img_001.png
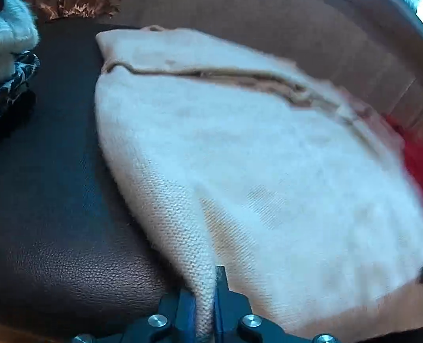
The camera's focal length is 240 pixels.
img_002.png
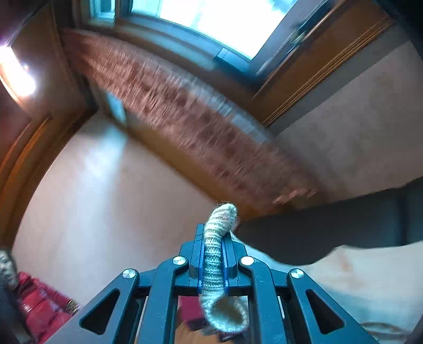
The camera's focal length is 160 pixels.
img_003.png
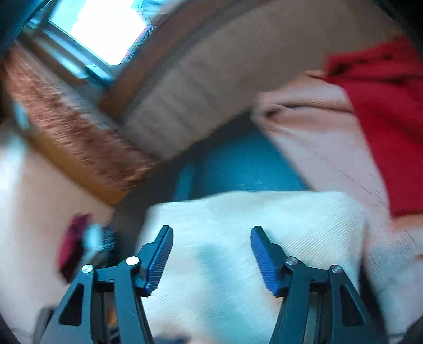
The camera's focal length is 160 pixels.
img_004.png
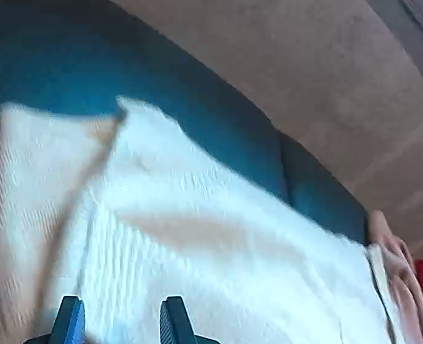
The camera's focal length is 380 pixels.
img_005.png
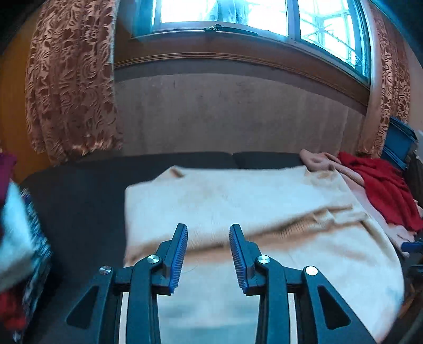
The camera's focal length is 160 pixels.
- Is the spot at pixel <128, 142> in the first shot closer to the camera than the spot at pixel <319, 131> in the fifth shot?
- Yes.
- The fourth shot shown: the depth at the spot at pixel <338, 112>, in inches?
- 31.0 in.
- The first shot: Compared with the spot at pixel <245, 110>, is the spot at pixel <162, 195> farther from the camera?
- No.
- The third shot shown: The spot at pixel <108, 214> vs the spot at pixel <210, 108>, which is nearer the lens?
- The spot at pixel <210, 108>.
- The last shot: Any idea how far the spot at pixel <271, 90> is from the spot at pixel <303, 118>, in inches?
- 8.6 in.
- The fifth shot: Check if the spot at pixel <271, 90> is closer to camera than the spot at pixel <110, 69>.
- No.
